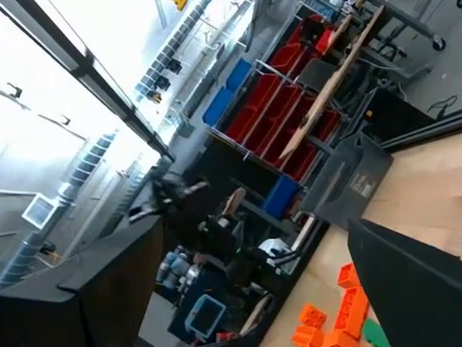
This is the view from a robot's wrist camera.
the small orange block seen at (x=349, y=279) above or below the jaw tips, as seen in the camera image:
below
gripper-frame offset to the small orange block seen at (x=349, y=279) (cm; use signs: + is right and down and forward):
[17.1, 26.7, 30.5]
